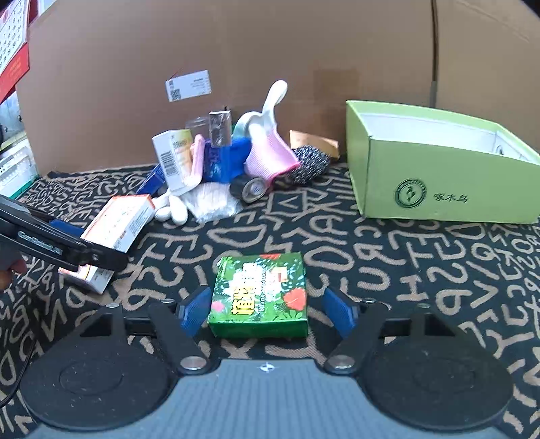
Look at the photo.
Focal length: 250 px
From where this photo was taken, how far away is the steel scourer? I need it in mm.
308
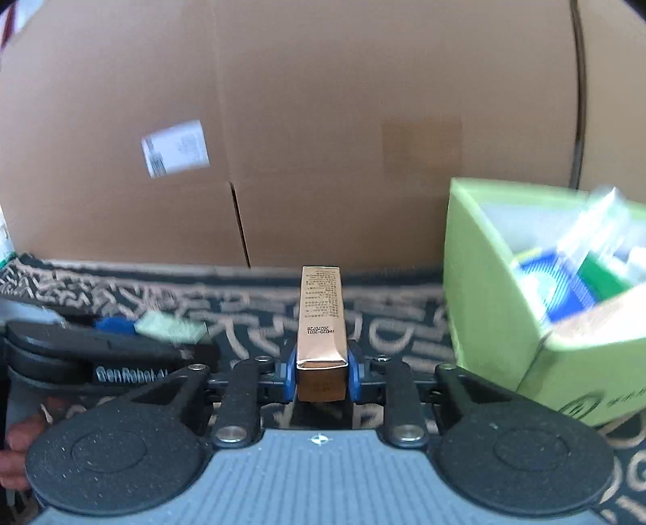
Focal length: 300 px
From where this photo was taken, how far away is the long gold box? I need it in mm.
144
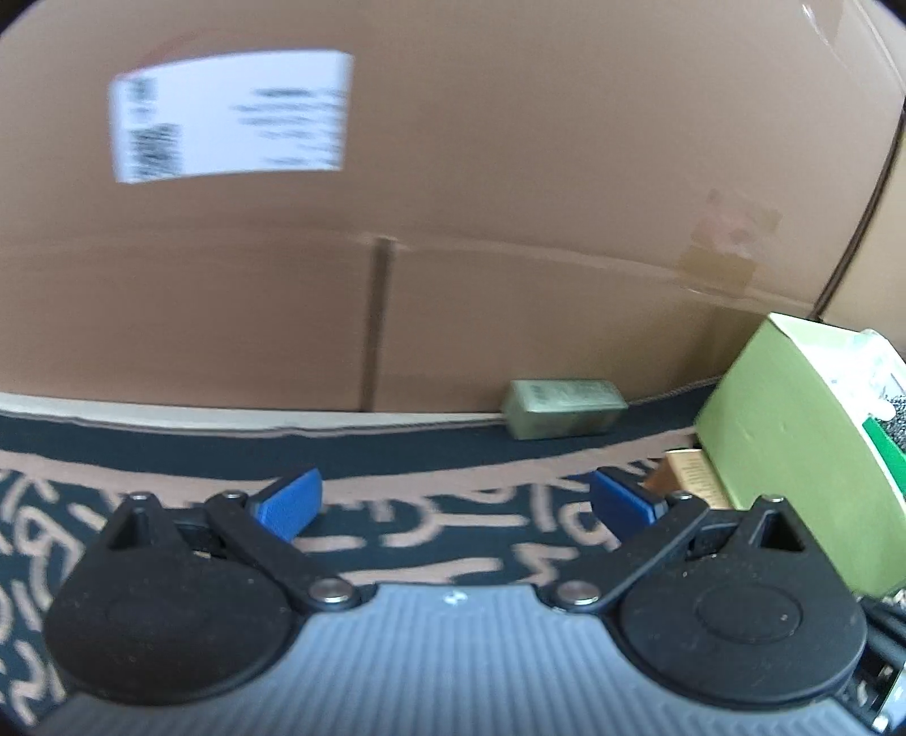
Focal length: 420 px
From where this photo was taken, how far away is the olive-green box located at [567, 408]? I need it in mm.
245
